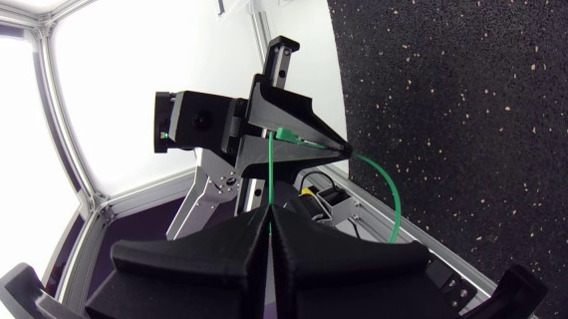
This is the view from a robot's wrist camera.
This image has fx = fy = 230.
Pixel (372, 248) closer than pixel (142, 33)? yep
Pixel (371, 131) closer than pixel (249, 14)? yep
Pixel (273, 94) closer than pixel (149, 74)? yep
